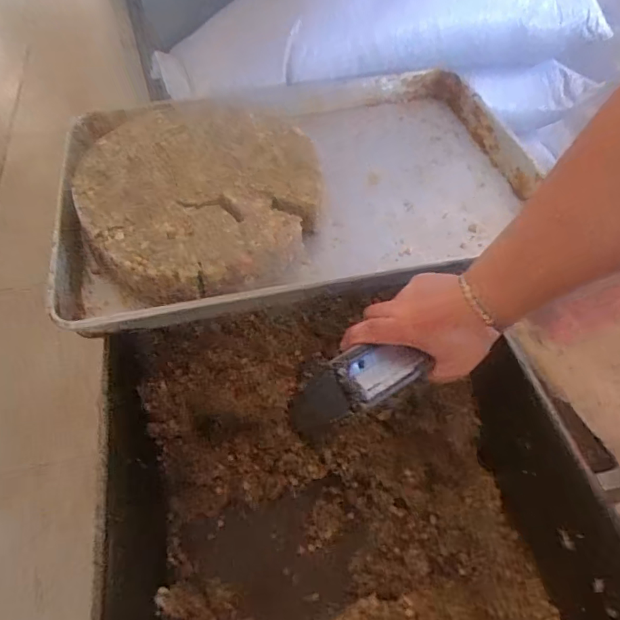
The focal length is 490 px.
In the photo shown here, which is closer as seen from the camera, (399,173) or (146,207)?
(146,207)

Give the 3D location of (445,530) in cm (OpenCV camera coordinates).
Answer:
(16.3, 26.4, 58.9)

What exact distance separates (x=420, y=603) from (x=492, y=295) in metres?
0.333

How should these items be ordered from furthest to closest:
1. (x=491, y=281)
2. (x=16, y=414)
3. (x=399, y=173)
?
(x=16, y=414)
(x=399, y=173)
(x=491, y=281)

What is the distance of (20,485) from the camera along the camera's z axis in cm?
118.3

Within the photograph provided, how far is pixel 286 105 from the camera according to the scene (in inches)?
30.29

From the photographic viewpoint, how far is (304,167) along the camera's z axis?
2.125ft

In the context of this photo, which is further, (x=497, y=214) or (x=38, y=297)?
(x=38, y=297)

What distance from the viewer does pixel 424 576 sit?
556 mm

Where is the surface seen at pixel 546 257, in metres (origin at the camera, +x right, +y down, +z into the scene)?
(0.182, -0.040, 0.378)

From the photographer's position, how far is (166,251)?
53.6cm

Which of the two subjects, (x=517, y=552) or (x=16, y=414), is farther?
(x=16, y=414)

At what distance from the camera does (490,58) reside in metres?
0.862

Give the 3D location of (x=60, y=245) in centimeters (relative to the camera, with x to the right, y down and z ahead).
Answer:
(-28.1, -7.2, 55.2)

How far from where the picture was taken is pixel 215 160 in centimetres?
63.9

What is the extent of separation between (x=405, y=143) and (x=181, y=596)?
669 mm

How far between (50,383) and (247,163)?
95.1 cm

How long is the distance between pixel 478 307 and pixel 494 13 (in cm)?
63.3

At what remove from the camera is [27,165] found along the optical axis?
1.989m

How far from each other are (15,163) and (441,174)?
6.192 feet

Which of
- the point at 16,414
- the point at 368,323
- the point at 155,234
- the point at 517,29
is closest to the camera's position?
the point at 368,323

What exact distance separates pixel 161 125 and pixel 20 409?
90.4cm

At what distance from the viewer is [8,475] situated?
46.49 inches
